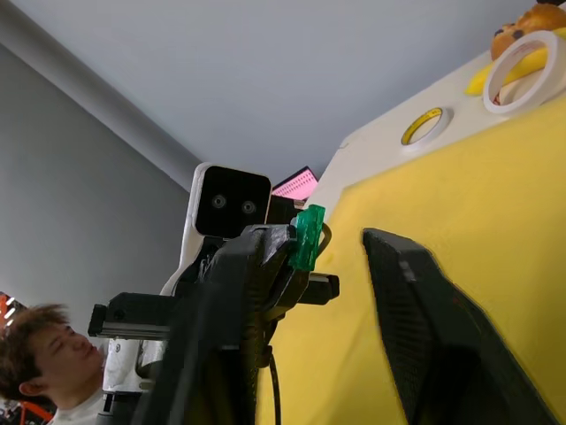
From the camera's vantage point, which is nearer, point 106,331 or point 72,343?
point 106,331

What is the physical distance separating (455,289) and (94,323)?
0.148 metres

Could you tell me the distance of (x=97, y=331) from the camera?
5.99 inches

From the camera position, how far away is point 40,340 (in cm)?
89.3

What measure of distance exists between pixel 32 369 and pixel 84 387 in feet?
0.449

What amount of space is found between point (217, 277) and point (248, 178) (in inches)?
5.68

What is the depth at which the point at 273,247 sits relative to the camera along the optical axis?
4.23 inches

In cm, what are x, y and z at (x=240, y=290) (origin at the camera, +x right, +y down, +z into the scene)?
(-0.8, 1.5, 6.6)

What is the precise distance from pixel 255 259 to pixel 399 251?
3.2cm

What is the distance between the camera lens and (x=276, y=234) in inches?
4.30

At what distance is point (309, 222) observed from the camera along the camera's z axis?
102mm

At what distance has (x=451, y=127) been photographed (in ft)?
1.685

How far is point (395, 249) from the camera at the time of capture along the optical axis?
7.9cm

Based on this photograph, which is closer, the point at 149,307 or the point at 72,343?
the point at 149,307

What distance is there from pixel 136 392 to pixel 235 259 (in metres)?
0.209

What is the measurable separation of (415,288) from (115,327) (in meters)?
0.135

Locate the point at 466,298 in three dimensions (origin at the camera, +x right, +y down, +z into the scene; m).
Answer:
(0.036, 0.017, 0.067)

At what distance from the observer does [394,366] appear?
0.082m

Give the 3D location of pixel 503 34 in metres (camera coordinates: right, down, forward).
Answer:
(0.328, -0.260, 0.508)

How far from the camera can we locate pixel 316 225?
0.103 metres
